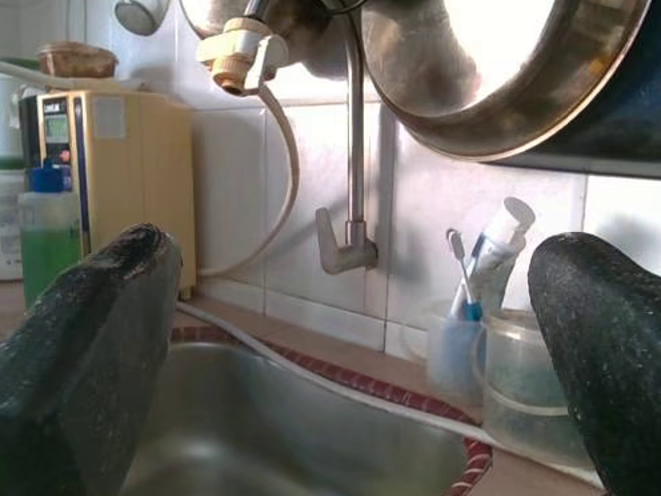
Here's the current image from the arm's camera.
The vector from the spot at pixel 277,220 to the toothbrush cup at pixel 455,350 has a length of 27 cm.
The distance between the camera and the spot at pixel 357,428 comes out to 52 cm.
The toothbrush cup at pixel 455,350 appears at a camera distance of 48 cm.
